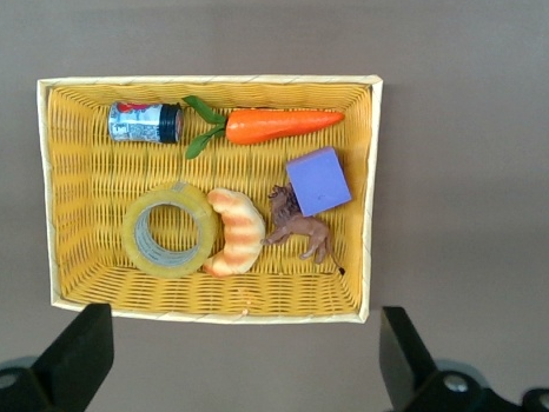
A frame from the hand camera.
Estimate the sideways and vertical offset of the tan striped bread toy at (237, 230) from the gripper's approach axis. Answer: Left by 3.9 centimeters, down by 8.2 centimeters
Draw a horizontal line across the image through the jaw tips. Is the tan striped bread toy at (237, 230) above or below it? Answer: Above
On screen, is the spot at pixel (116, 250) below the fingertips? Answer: No
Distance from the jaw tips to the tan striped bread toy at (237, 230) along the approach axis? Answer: 38.8 centimeters
